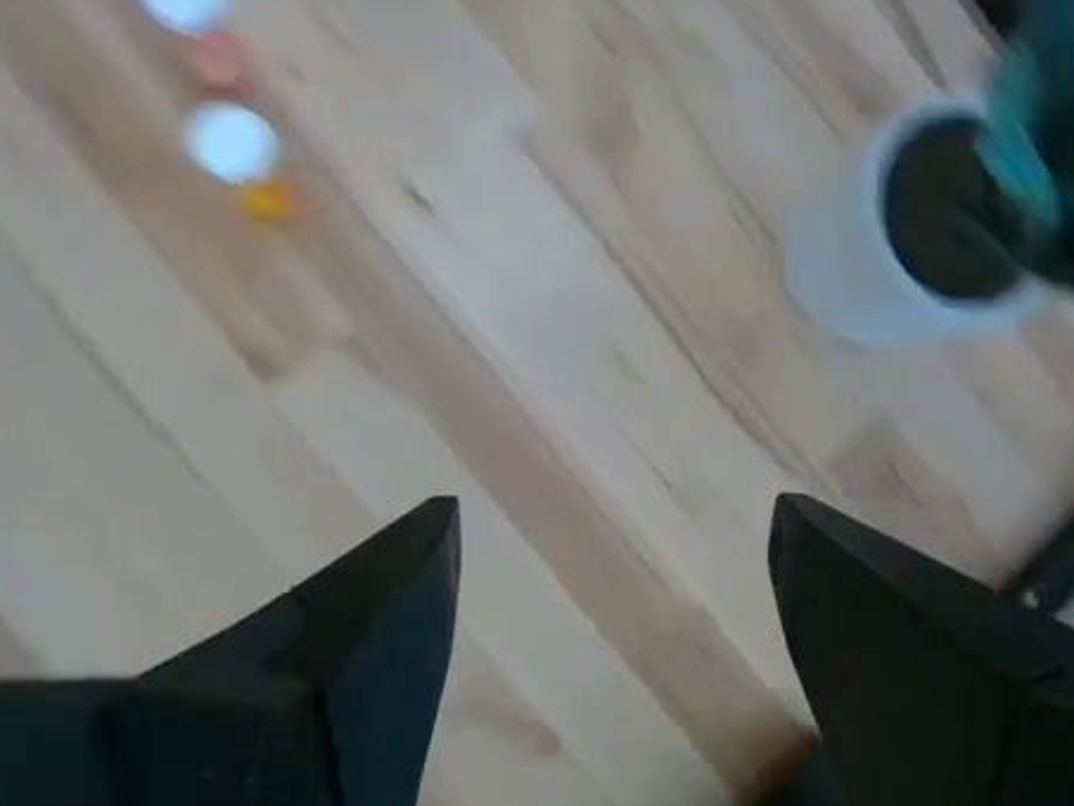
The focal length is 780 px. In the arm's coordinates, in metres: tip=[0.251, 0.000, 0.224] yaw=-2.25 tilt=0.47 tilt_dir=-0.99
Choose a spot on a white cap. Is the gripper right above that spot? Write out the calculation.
White cap: at (231, 136)
Going straight down, the gripper lands at: (485, 484)
Gap right in the picture ≈ -0.100 m
Gap up in the picture ≈ 0.127 m
Picture right, in the arm's axes = (cos(yaw), sin(yaw)) = (cos(-2.25), sin(-2.25)) = (-0.628, -0.778)
Picture up, in the arm's axes = (-sin(yaw), cos(yaw)) = (0.778, -0.628)
Move = gap right * picture right + gap up * picture up = -0.100 * (-0.628, -0.778) + 0.127 * (0.778, -0.628) = (0.162, -0.002) m
Target = tip + move = (0.251, 0.000) + (0.162, -0.002) = (0.413, -0.002) m
Length of the move = sqrt(0.162^2 + (-0.002)^2) = 0.162 m
Lined up (within 0.02 m)? 0.162 >= 0.02, so no
